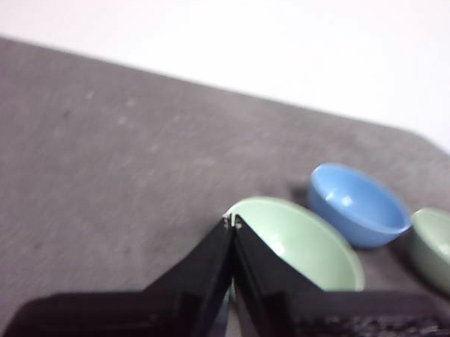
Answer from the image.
[request] Is the blue bowl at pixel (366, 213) on the gripper's right or left side?
[reply] right
[request] How far does the hand have to reach forward to get level with the blue bowl? Report lengths in centimetres.
[reply] 33.5
